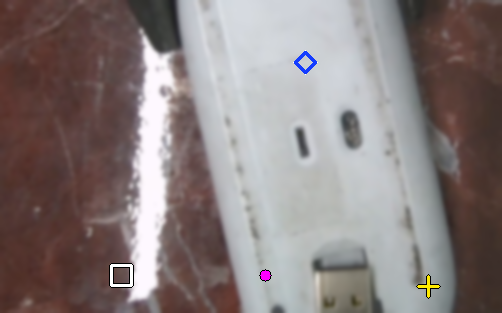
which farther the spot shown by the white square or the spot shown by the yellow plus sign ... the spot shown by the white square
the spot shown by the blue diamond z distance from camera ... 0.09 meters
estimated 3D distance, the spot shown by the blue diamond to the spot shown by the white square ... 0.08 meters
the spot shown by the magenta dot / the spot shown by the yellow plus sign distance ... 0.04 meters
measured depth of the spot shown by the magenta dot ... 0.10 meters
